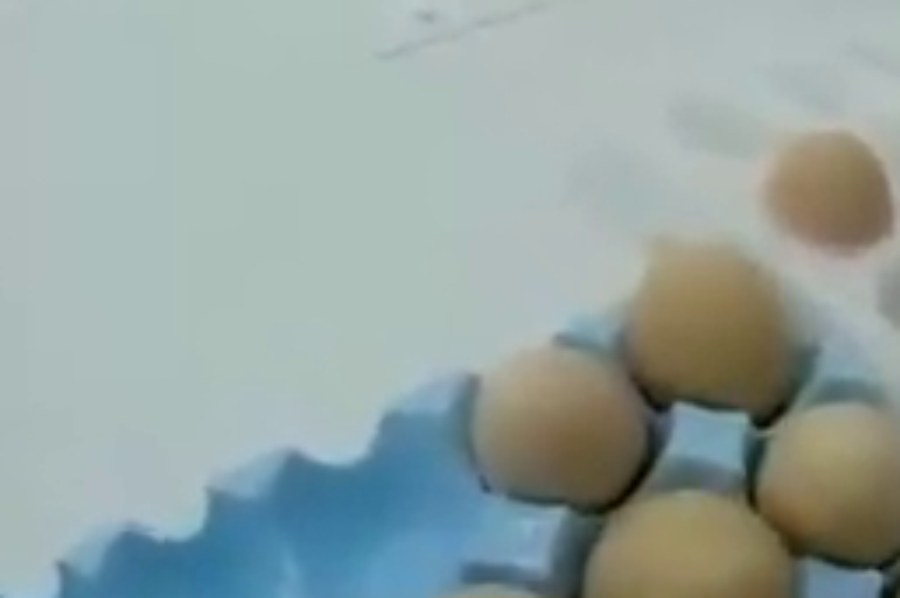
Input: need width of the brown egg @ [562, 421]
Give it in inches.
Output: 1.5 inches
